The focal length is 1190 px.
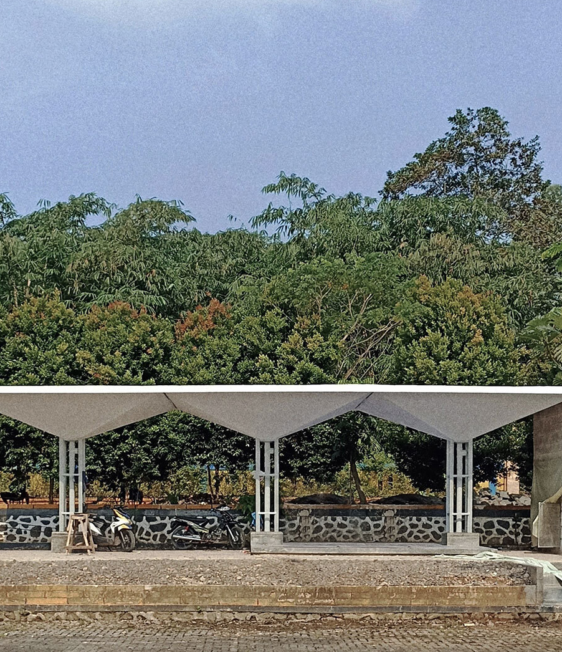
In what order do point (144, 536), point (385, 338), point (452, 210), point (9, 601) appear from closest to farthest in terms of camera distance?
point (9, 601)
point (144, 536)
point (385, 338)
point (452, 210)

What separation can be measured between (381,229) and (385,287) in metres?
4.89

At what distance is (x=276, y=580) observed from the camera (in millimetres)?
14323

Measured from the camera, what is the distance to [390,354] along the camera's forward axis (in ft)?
82.4

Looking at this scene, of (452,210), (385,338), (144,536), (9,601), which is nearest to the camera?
(9,601)

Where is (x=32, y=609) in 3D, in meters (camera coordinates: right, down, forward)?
(-2.83, 3.23, 13.74)

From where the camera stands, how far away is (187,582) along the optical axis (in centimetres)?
1418

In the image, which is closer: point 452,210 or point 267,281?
point 267,281

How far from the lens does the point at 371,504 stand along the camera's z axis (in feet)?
75.1

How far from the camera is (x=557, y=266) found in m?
26.9

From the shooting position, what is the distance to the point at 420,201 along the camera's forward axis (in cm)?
3016

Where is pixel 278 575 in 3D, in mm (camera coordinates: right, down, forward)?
(-26, 3046, 14722)

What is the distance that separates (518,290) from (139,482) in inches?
377

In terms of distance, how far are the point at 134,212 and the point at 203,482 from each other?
8.06 meters

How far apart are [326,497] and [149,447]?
367cm

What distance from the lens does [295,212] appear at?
30582 mm

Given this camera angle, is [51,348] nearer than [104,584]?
No

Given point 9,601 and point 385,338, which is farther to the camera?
point 385,338

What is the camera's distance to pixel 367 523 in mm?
21527

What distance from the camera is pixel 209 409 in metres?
18.4

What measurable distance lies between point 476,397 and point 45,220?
57.9 ft

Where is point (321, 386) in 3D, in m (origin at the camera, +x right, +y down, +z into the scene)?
(0.60, 0.88, 17.51)

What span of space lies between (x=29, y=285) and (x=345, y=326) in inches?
343
